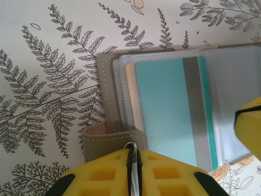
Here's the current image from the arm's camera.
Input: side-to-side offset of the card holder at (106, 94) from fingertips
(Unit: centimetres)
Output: left: 1.8cm
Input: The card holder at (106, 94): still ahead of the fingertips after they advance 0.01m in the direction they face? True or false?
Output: true
